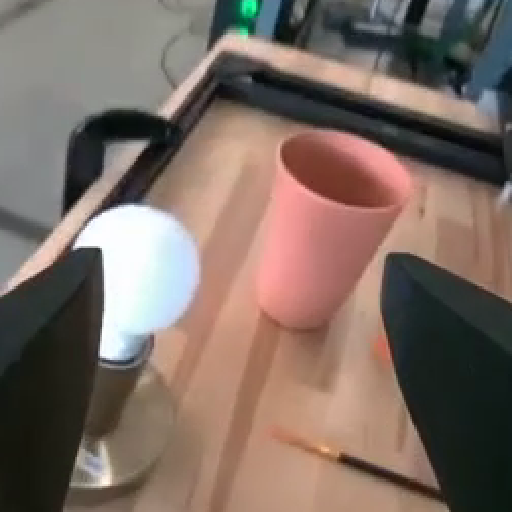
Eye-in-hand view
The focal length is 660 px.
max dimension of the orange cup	139 mm
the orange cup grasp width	75 mm
